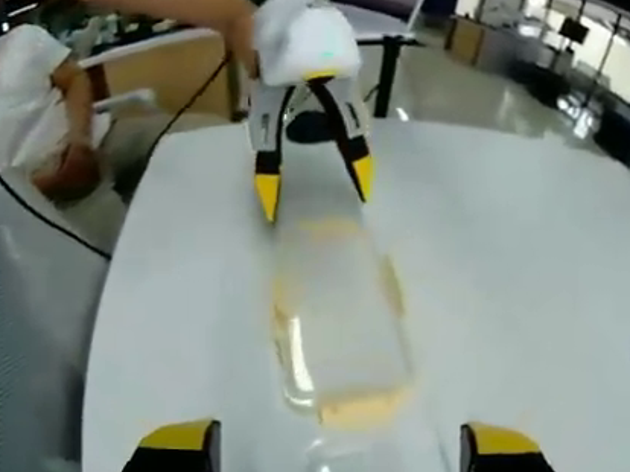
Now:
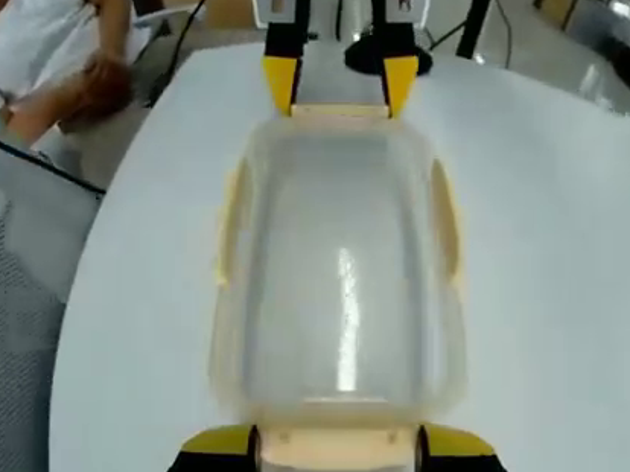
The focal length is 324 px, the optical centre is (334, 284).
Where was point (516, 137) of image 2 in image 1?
[428, 177]
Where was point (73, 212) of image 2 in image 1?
[88, 268]
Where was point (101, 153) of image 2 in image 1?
[78, 231]
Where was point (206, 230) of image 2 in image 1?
[207, 274]
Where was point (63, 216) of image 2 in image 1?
[80, 271]
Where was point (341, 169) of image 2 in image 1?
[300, 221]
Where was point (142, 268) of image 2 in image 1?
[159, 306]
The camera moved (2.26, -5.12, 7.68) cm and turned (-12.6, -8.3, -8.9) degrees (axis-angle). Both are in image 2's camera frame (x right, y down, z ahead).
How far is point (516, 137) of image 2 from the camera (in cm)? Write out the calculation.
Same point in image 1: (428, 177)
Lens distortion: too large to triangulate
Estimated depth: about 27.4 cm
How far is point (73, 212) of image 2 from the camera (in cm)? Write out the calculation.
Same point in image 1: (88, 268)
Lens distortion: too large to triangulate
Estimated depth: about 21.2 cm
